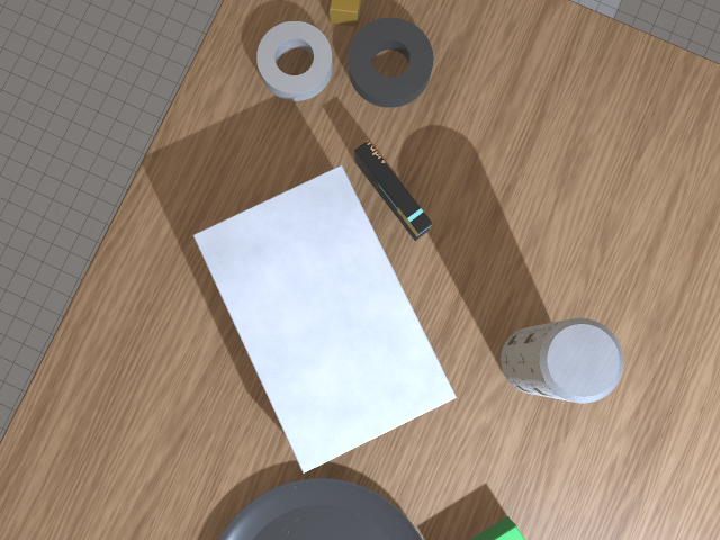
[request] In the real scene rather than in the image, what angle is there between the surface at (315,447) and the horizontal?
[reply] About 0°
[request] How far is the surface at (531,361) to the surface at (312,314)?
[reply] About 15.8 cm
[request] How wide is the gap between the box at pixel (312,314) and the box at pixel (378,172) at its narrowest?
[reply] About 1.8 cm
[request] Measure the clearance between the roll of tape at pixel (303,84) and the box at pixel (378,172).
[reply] About 6.6 cm
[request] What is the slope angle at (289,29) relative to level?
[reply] About 0°
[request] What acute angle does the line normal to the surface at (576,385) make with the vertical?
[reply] About 0°
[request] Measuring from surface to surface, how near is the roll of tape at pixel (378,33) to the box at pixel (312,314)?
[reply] About 7.3 cm
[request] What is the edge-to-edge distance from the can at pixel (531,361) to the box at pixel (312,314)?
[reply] About 4.8 cm
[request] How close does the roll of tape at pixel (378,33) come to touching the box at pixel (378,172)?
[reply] About 4.1 cm
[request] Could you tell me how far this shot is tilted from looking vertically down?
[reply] About 7°
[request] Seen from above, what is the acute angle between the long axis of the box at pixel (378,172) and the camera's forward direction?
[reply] About 37°
